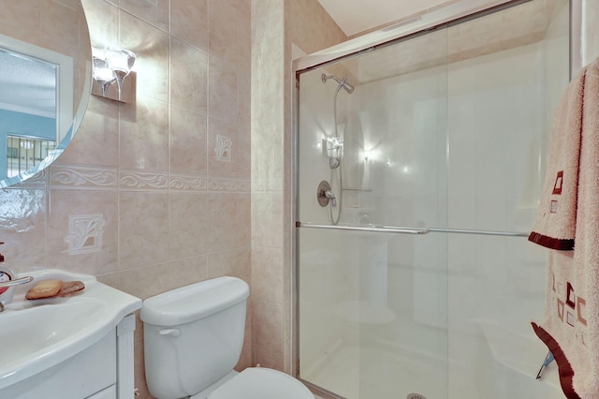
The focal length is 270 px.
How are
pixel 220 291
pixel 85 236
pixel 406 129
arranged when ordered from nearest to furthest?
1. pixel 85 236
2. pixel 220 291
3. pixel 406 129

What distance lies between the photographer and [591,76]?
550 millimetres

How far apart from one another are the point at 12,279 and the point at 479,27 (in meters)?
2.28

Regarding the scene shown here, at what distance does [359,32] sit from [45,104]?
6.80ft

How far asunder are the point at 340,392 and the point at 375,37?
6.08 ft

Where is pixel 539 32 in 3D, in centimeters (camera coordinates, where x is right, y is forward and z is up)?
(122, 139, 85)

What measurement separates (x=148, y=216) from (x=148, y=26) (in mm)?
741

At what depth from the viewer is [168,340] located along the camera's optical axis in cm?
97

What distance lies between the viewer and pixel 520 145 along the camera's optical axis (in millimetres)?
1555

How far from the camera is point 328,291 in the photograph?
1.62m

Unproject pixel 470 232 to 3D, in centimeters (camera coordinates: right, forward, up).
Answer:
(94, 149, -18)

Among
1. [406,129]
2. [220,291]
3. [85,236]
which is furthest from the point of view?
[406,129]

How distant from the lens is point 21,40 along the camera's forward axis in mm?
785

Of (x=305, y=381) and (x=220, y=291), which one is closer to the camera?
(x=220, y=291)

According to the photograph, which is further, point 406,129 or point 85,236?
point 406,129

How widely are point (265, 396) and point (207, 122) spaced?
1.18 metres

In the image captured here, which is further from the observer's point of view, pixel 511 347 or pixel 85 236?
pixel 511 347

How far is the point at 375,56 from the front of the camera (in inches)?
54.8

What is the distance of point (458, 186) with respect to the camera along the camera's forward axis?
1766 mm

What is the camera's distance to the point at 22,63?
79cm

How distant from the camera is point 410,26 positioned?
124 centimetres

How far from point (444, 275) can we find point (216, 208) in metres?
1.17

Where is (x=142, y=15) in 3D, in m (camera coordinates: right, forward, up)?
(-0.60, 1.04, 0.71)
